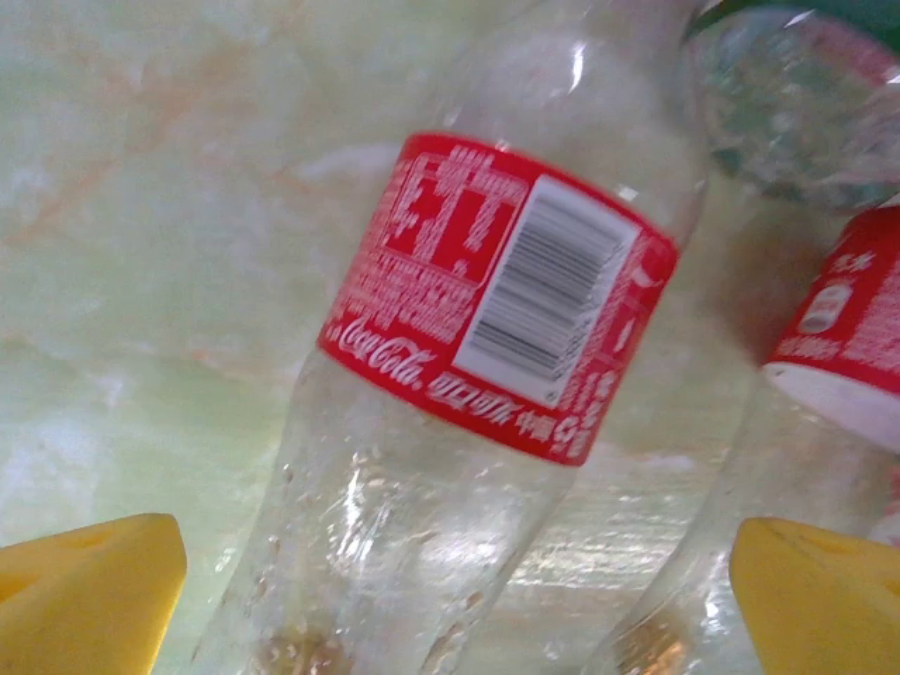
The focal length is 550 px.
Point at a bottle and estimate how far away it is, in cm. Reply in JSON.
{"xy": [498, 296], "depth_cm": 9.0}
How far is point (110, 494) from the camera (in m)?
0.143
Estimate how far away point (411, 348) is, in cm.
9.2
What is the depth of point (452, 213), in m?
0.093
